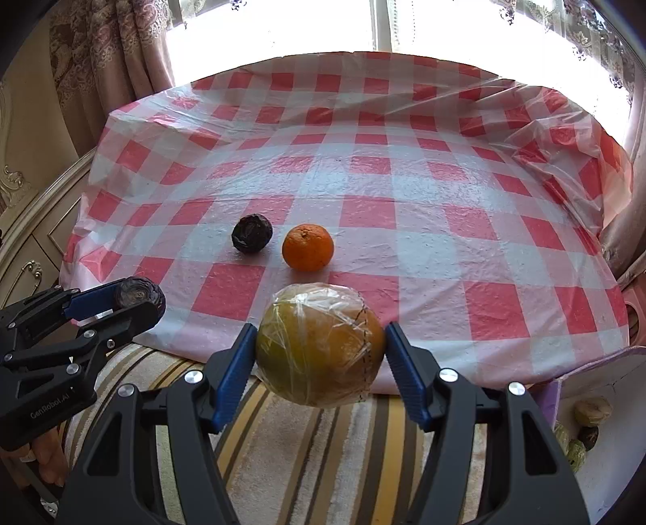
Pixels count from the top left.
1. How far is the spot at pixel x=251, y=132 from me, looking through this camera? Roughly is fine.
Close to 47 centimeters.
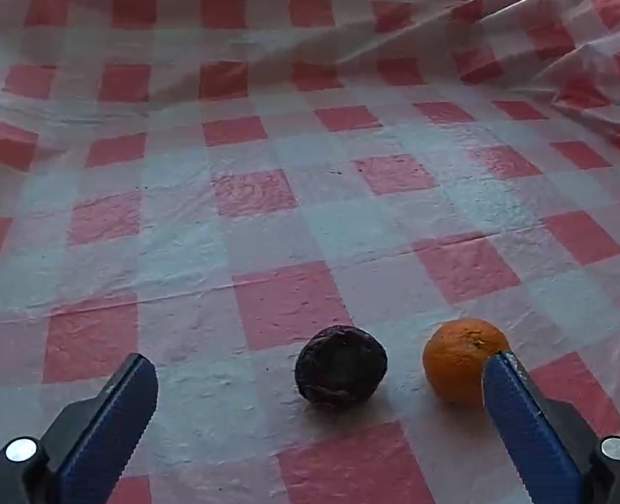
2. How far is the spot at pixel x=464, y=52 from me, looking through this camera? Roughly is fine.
Close to 54 centimeters.
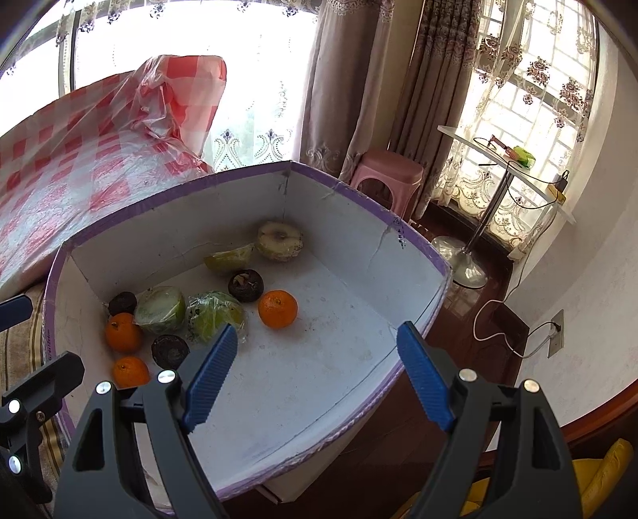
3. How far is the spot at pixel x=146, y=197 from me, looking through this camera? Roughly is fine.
Close to 21 centimeters.
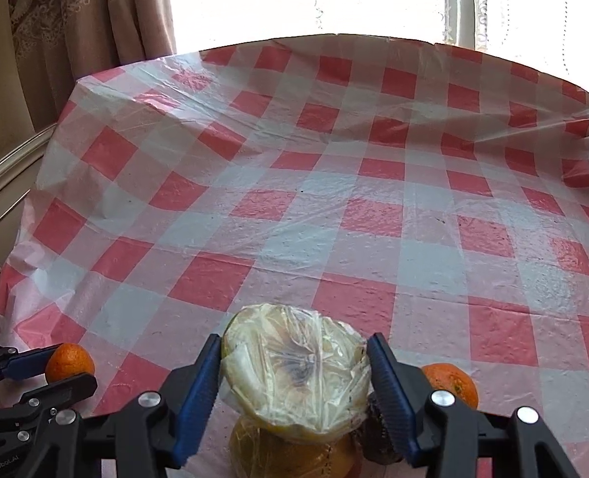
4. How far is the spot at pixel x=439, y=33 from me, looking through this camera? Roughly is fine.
Close to 51 centimeters.
